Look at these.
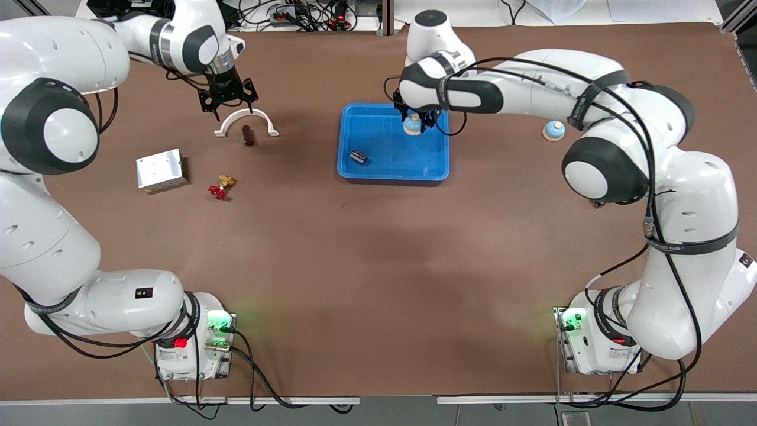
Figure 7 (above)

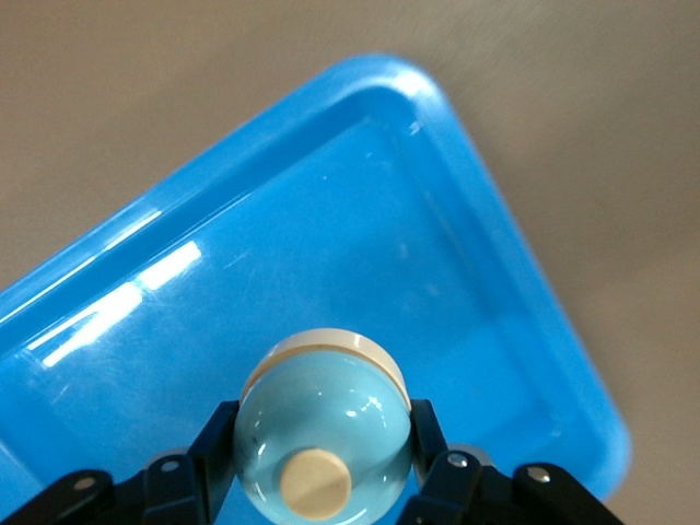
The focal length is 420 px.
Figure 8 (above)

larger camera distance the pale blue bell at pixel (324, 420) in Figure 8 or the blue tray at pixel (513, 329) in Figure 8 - The blue tray.
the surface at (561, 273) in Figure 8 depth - 23.6 centimetres.
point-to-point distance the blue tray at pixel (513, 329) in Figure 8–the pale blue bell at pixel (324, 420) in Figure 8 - 14.8 centimetres.
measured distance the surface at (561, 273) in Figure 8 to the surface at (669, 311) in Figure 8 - 7.0 centimetres.
